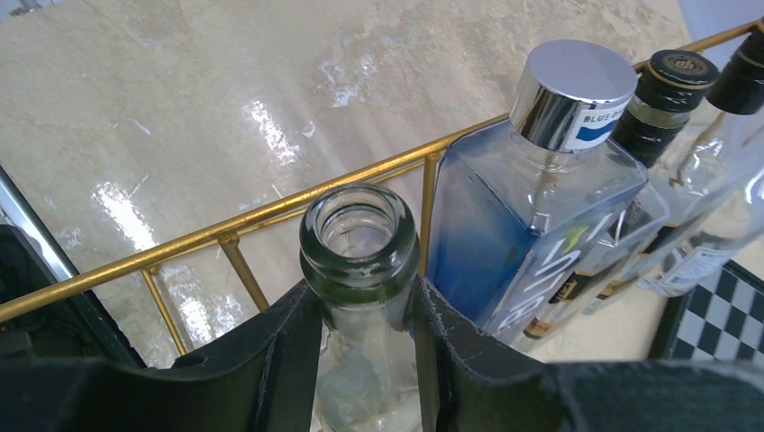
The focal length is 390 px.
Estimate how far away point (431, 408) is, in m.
0.087
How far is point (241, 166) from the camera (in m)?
0.328
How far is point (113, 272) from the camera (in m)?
0.122
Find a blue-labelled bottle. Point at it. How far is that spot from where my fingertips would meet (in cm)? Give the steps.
Where the fingertips would meet: at (367, 283), depth ≈ 14.8 cm
Blue-labelled bottle: at (540, 182), depth ≈ 13.4 cm
Ahead = object depth - fingertip depth = 13.4 - 14.8 = -1.4 cm
Right of the fingertips ≈ 6.1 cm
Down from the fingertips ≈ -3.7 cm
Total distance = √(ahead² + right² + down²) = √((-1.4)² + 6.1² + (-3.7)²) = 7.3 cm
